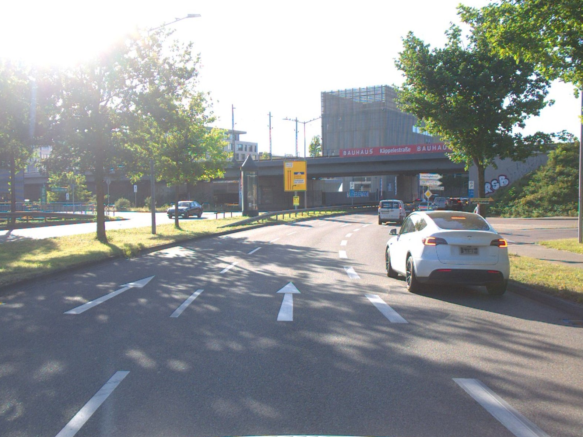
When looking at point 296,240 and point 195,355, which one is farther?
point 296,240

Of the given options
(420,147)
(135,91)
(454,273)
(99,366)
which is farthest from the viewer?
(420,147)

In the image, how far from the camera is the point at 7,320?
8.21 metres

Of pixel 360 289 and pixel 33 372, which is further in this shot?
pixel 360 289

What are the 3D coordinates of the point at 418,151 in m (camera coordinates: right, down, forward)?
(15.39, -7.75, 72.67)

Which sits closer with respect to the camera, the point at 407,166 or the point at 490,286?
the point at 490,286

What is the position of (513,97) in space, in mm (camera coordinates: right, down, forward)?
(7367, -3826, 19919)

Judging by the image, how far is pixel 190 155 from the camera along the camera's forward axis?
32.3m

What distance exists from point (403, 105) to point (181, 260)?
10265mm

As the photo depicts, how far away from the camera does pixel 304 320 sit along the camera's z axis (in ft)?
29.1

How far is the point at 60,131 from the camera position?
18.9m

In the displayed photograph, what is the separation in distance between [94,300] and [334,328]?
4.34m

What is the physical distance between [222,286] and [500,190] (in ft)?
180

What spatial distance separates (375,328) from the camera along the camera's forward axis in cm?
825

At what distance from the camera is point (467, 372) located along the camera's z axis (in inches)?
238

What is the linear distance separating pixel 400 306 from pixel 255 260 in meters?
9.06

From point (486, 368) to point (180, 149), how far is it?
1063 inches

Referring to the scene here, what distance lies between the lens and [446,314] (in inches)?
370

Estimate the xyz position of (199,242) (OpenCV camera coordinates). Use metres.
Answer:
(-4.00, 1.01, 25.82)

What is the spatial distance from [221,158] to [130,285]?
22454mm

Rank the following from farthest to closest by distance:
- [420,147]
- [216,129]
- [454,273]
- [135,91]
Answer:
[420,147], [216,129], [135,91], [454,273]

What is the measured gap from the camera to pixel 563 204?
2119 inches

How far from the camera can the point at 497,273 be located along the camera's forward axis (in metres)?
10.8
